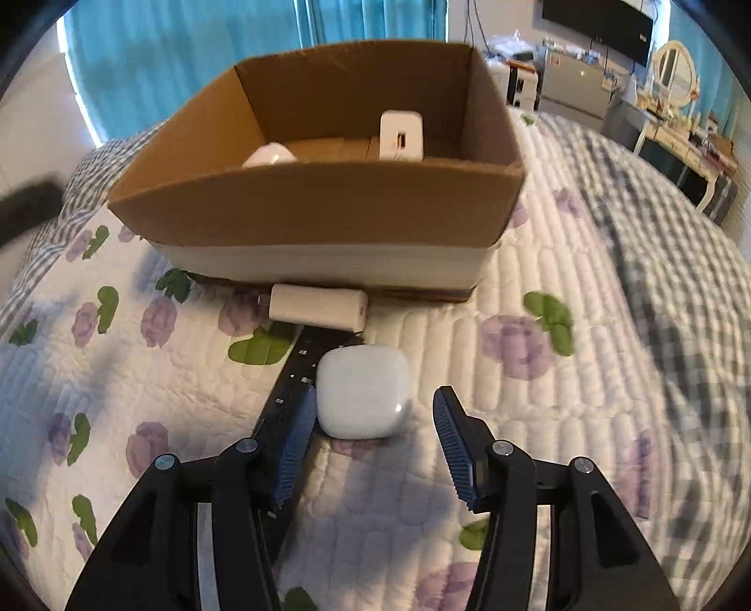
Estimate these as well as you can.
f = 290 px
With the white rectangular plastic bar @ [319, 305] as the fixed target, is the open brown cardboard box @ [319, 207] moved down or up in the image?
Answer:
Down
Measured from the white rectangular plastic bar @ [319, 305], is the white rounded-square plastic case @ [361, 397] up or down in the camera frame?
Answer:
Down
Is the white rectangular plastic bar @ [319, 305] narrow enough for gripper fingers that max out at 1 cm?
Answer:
No
